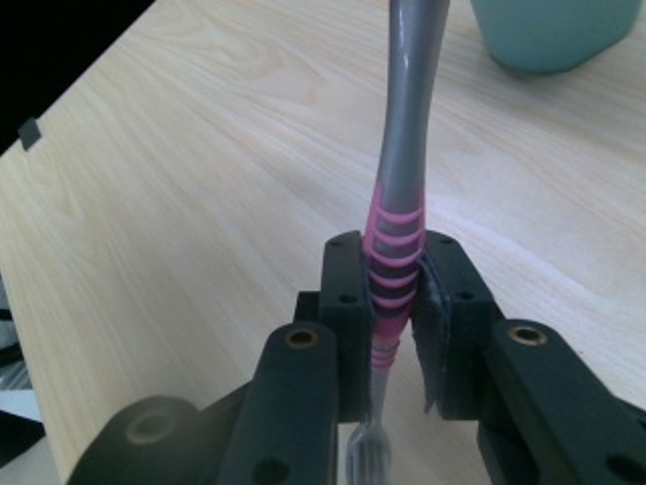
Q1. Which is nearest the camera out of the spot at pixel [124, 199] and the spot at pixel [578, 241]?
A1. the spot at pixel [578, 241]

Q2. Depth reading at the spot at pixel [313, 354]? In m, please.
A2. approximately 0.066 m

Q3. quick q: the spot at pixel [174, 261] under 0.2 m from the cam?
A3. no

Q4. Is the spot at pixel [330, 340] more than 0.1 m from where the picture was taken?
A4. no

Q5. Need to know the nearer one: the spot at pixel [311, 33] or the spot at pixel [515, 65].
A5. the spot at pixel [515, 65]

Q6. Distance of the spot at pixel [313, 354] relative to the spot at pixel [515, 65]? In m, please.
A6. approximately 0.202 m

